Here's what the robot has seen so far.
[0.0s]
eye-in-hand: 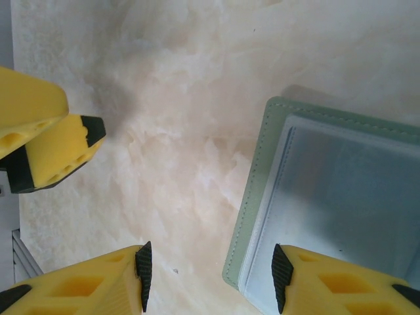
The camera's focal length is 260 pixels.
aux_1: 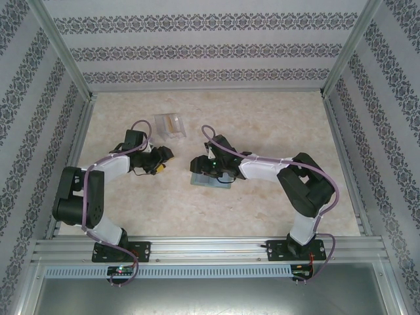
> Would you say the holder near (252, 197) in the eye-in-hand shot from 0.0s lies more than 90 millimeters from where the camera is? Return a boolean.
True
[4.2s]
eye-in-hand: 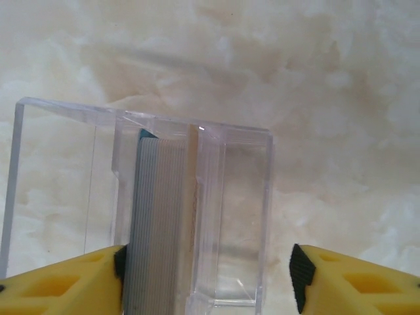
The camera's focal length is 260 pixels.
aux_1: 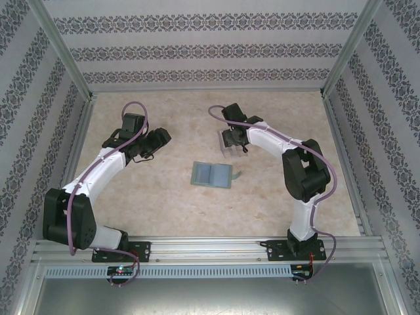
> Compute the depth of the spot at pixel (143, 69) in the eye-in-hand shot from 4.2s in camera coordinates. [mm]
157
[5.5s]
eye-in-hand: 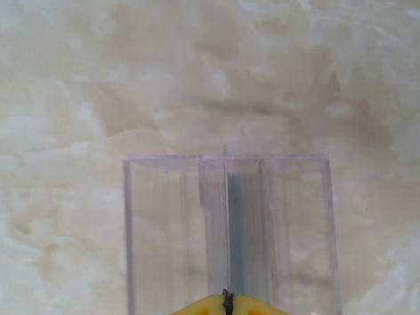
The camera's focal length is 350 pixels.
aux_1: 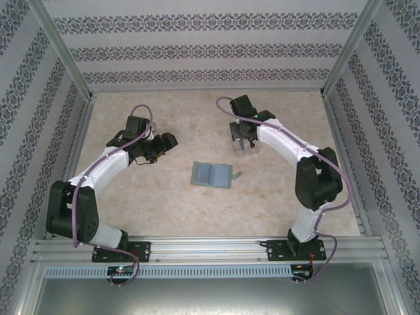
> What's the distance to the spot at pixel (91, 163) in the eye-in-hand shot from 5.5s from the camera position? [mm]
218
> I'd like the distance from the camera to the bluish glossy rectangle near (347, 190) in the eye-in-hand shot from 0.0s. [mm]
95
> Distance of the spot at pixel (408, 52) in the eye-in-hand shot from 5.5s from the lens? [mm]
240
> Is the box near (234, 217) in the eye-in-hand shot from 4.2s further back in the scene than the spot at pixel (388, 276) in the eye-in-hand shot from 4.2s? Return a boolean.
True
